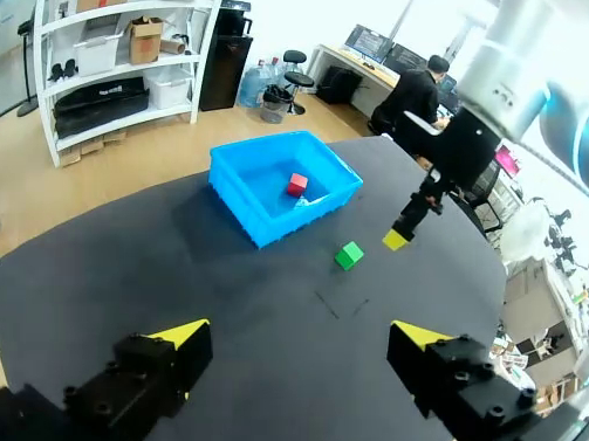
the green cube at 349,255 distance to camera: 0.376 meters.
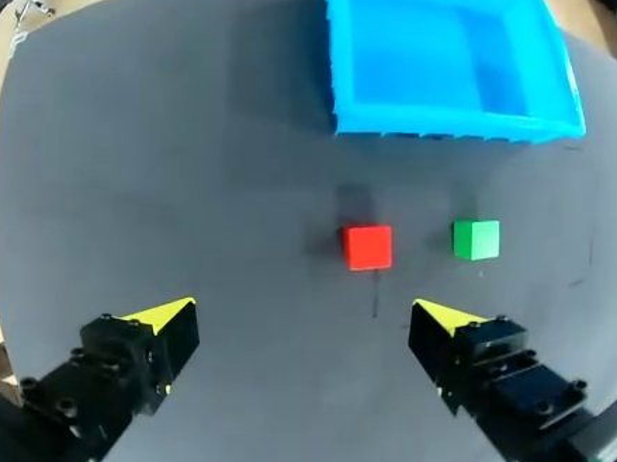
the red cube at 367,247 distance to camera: 0.202 meters.
